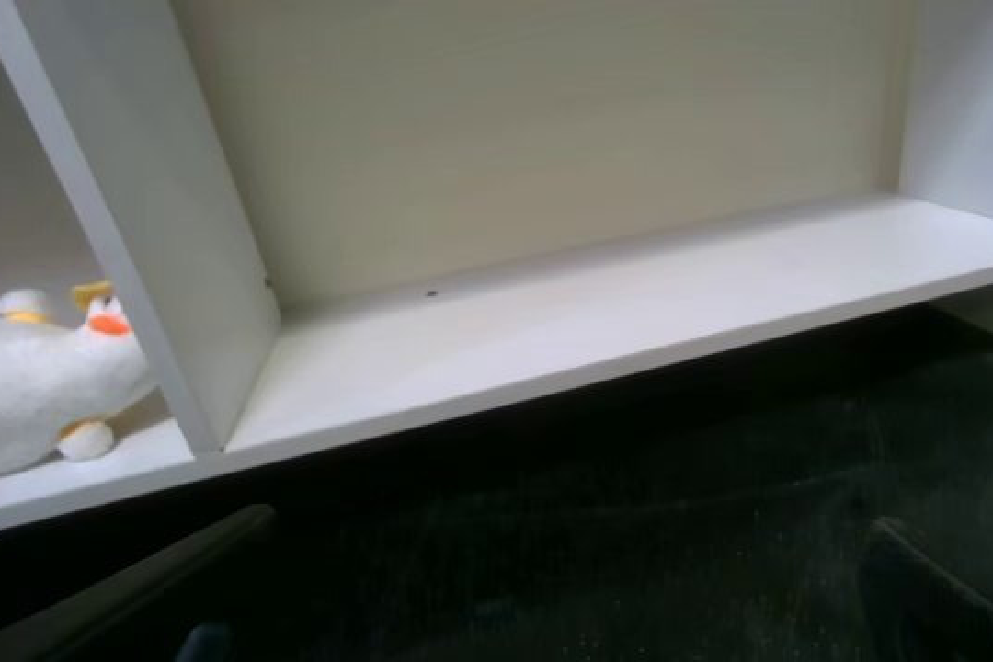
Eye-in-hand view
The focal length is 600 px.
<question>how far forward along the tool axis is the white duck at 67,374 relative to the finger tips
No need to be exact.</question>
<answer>roughly 15 centimeters</answer>
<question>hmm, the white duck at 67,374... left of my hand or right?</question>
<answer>left</answer>
